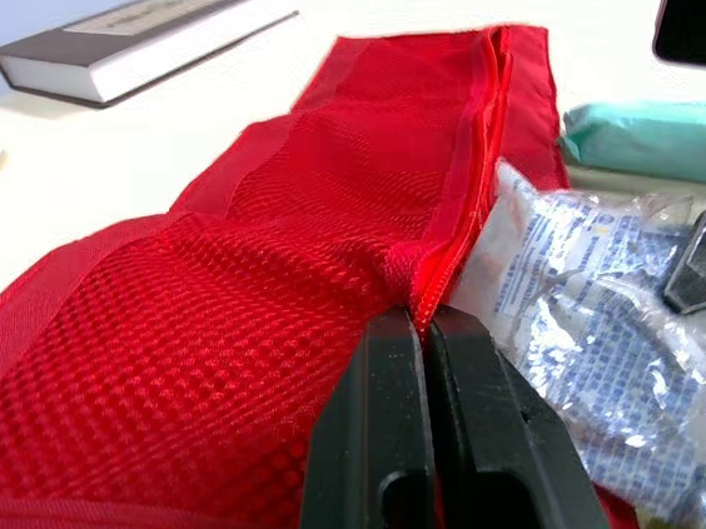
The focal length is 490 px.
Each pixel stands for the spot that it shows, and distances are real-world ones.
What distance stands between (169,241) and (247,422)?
78mm

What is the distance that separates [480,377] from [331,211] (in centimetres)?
10.0

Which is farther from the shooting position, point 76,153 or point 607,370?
point 76,153

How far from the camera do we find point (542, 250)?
10.8cm

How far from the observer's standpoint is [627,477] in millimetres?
85

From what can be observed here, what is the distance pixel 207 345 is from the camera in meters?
0.116

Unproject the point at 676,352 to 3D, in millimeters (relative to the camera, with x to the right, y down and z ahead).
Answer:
(61, 17, 90)

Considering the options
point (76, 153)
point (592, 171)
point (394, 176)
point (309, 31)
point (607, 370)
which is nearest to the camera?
point (607, 370)

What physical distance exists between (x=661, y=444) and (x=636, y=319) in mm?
24

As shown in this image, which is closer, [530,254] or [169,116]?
[530,254]

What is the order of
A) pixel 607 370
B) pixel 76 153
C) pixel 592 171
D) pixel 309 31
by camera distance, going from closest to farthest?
pixel 607 370, pixel 592 171, pixel 76 153, pixel 309 31

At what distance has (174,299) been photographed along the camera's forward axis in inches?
5.22

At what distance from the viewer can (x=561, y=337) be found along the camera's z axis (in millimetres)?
97

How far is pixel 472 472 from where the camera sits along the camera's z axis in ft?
0.185

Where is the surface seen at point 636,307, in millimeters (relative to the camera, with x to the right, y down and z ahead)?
(57, 9, 97)

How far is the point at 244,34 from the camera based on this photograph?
511mm

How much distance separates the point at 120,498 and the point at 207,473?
0.019 meters

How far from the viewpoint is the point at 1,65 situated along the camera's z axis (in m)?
0.488

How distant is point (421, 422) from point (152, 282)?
4.14 inches

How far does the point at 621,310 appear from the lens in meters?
0.097

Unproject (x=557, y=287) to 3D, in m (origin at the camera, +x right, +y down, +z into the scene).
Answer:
(0.043, 0.005, 0.102)
